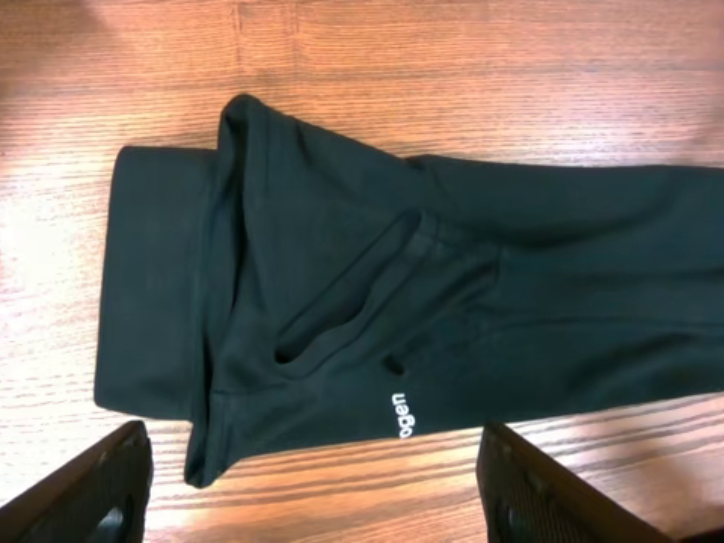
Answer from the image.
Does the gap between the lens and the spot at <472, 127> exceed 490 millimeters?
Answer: no
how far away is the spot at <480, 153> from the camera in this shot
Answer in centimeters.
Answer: 35.4 centimeters, roughly.
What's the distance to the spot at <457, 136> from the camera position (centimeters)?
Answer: Maybe 34.7 centimeters.
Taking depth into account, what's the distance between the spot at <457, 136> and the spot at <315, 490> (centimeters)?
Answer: About 27.3 centimeters apart.
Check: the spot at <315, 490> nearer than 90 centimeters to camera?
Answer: yes
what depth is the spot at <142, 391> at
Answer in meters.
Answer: The depth is 0.300 meters.
